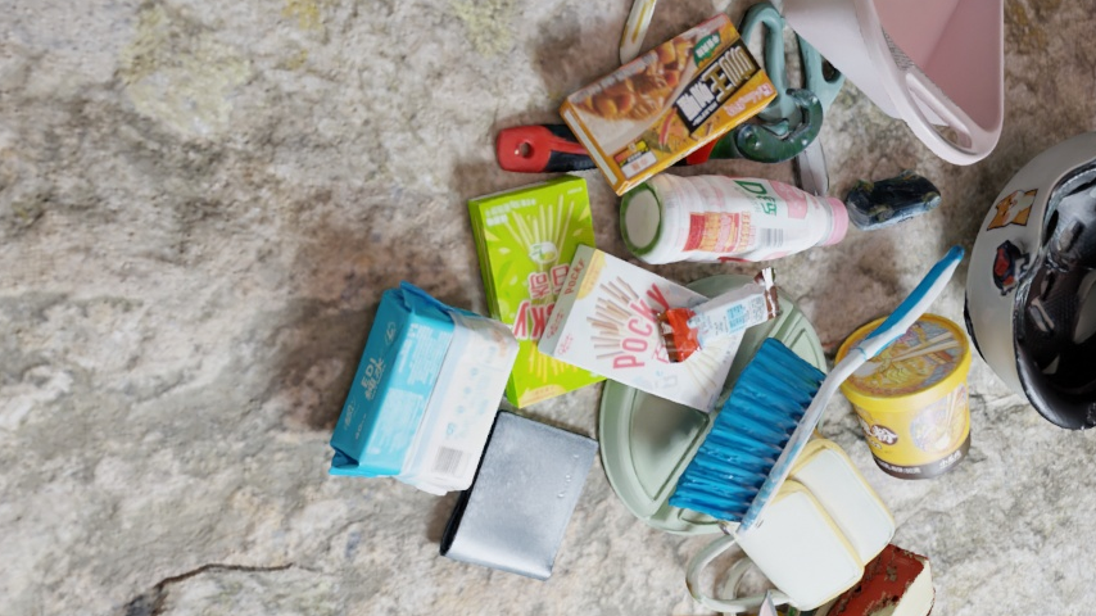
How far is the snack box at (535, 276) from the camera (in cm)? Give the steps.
Endpoints: (526, 186), (569, 393)
Real size ≈ 15.5 cm
Apparent size = √((569 − 526)² + (393 − 186)²) = 211 px
Focal length ≈ 1180 px
Depth = focal length × real size / apparent size = 1180 × 15.5 / 211 = 86.7 cm
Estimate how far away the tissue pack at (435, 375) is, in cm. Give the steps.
Endpoints: (407, 282), (336, 476)
Real size ≈ 14.2 cm
Apparent size = √((407 − 336)² + (476 − 282)²) = 207 px
Depth = focal length × real size / apparent size = 1180 × 14.2 / 207 = 80.9 cm
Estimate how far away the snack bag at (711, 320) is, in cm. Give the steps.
Endpoints: (663, 339), (775, 291)
Real size ≈ 9.2 cm
Apparent size = √((775 − 663)² + (339 − 291)²) = 122 px
Depth = focal length × real size / apparent size = 1180 × 9.2 / 122 = 89.0 cm
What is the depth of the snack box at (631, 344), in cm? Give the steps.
Endpoints: (558, 295), (731, 365)
Real size ≈ 14.1 cm
Apparent size = √((731 − 558)² + (365 − 295)²) = 187 px
Depth = focal length × real size / apparent size = 1180 × 14.1 / 187 = 89.0 cm
